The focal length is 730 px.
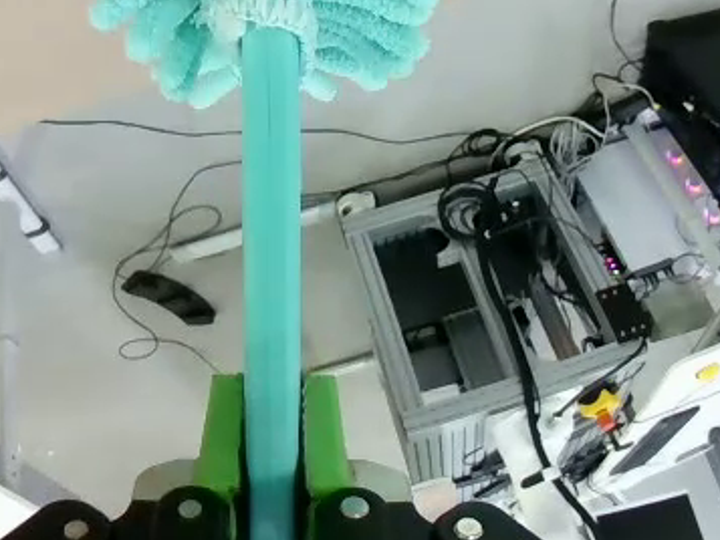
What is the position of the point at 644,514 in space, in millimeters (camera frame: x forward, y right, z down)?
(2546, 1094, 934)

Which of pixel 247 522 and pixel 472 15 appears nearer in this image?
pixel 247 522

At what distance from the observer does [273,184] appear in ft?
0.385

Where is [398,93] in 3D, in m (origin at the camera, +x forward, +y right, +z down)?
(1.800, 0.101, -0.440)

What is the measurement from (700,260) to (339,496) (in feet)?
6.632

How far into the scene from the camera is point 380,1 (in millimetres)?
121

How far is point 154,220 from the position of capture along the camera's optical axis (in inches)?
77.87

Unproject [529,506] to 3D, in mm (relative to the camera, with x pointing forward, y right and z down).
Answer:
(1641, 407, 558)

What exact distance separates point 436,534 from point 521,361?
1.619m

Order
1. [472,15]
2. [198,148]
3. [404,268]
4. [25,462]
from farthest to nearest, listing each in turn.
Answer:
1. [25,462]
2. [404,268]
3. [198,148]
4. [472,15]

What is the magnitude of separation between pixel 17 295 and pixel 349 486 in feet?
7.336

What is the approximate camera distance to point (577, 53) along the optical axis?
6.070ft

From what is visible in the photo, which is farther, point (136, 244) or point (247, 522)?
point (136, 244)

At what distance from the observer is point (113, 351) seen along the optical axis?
2470 millimetres

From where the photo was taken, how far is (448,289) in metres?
2.034

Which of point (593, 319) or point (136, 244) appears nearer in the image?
point (593, 319)

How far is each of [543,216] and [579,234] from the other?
0.394 ft

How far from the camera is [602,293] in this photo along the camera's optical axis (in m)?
1.791

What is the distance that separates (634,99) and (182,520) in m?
2.173

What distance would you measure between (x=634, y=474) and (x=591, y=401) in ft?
3.054

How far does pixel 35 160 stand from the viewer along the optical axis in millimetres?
1683

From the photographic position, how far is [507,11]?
166.8 centimetres

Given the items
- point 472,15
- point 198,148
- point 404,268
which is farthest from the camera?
point 404,268
